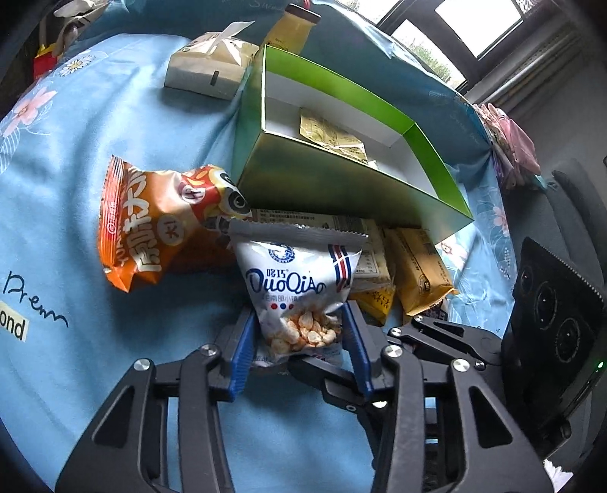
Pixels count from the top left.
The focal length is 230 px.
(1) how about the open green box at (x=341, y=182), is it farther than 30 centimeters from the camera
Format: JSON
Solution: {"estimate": false}
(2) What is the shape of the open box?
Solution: Rectangular
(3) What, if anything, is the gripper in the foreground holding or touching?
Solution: The gripper is holding a white snack bag labelled DuoQiao.
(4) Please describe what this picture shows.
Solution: The picture shows black robotic grippers above a blue cloth with floral decoration, on which several snack packets, an open green box and other items are placed.
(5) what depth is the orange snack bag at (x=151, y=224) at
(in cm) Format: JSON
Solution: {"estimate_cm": 8.2}
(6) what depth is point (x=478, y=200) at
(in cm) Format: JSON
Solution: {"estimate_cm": 58.6}
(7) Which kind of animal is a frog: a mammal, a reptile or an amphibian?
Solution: A frog is an amphibian.
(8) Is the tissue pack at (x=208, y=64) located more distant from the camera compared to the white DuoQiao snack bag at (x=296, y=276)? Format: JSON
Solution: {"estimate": true}
